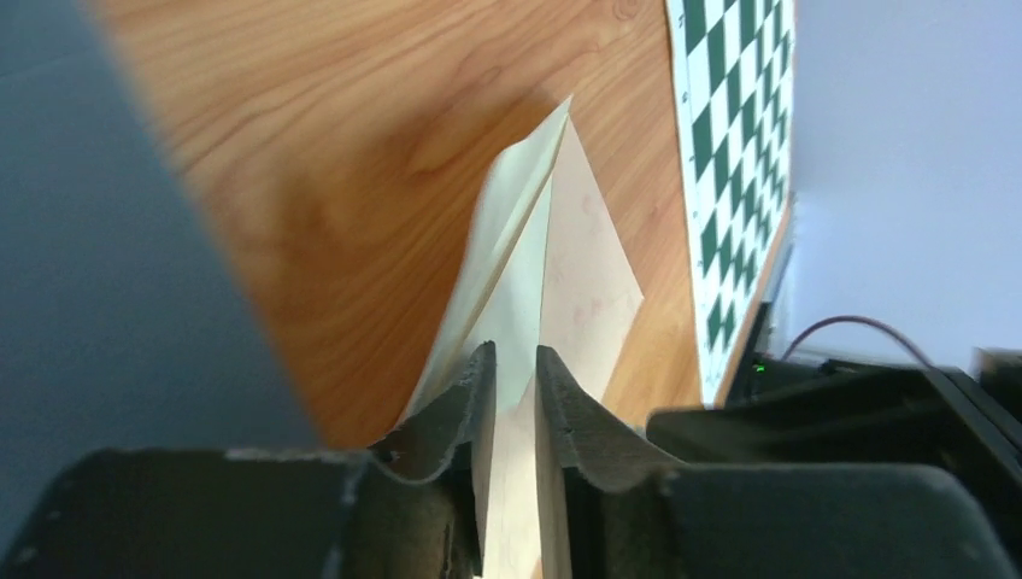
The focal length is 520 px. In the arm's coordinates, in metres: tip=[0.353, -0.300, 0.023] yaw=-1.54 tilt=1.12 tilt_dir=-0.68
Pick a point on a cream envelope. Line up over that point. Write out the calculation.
Cream envelope: at (547, 292)
Spot straight below the gripper: (479, 348)
Offset right in the image ≈ 0.037 m
Offset up in the image ≈ 0.013 m
Image right, in the arm's axes = (cos(yaw), sin(yaw)) = (cos(-1.54), sin(-1.54)) = (0.031, -1.000)
Image up, in the arm's axes = (-sin(yaw), cos(yaw)) = (1.000, 0.031)
Move = offset right × image right + offset up × image up = 0.037 × (0.031, -1.000) + 0.013 × (1.000, 0.031) = (0.014, -0.037) m
Target = tip + move = (0.353, -0.300) + (0.014, -0.037) = (0.367, -0.337) m
Length of the move = √(0.014² + (-0.037)²) = 0.040 m
Lined up before the move (within 0.02 m)? 0.040 ≥ 0.02, so no
